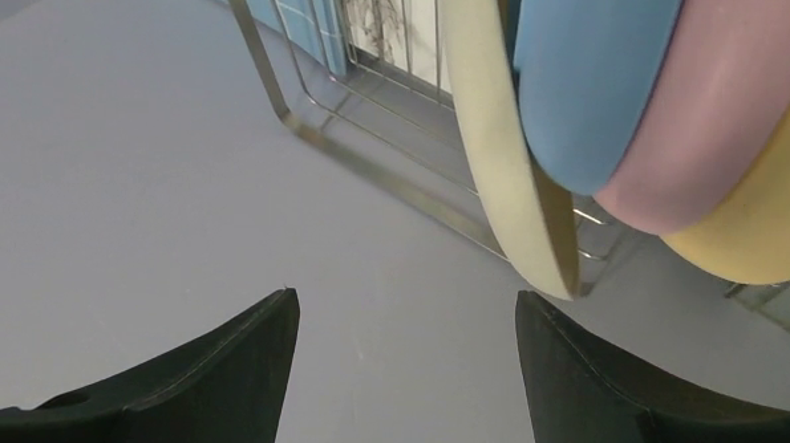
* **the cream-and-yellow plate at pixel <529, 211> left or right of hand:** Right.
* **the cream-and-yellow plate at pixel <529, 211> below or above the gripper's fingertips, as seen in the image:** Above.
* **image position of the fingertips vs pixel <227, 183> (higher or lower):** Lower.
